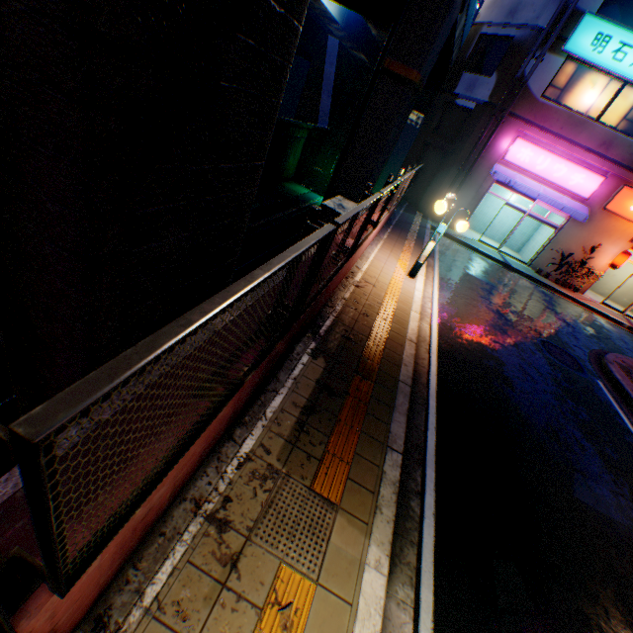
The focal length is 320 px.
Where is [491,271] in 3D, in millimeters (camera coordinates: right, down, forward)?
(8114, -2092, 14711)

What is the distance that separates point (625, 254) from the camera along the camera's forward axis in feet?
51.4

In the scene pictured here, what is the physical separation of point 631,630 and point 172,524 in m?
5.15

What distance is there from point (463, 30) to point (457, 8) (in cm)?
1515

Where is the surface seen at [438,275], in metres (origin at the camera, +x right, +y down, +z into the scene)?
(4.31, -1.45, 11.16)

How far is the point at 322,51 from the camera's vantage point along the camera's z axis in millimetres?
39406

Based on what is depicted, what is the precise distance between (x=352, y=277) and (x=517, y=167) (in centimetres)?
1422

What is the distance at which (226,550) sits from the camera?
2.54 m

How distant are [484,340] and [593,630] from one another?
5738 millimetres

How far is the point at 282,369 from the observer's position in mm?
4316

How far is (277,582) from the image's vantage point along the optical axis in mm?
2502

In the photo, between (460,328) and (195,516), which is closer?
(195,516)

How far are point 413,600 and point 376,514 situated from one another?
75cm

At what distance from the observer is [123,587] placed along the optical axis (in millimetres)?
2145

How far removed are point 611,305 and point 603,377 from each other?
13336mm

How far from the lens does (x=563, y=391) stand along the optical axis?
7691 mm

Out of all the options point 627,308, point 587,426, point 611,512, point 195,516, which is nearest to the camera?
point 195,516

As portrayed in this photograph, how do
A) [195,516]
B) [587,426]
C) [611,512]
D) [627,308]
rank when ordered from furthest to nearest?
1. [627,308]
2. [587,426]
3. [611,512]
4. [195,516]

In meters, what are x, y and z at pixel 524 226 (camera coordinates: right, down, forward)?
(13.06, -5.62, 19.86)

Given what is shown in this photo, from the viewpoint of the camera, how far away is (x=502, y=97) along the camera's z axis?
48.5 ft

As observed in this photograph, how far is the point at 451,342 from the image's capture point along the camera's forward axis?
293 inches

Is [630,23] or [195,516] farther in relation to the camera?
[630,23]

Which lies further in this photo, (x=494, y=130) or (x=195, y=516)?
(x=494, y=130)
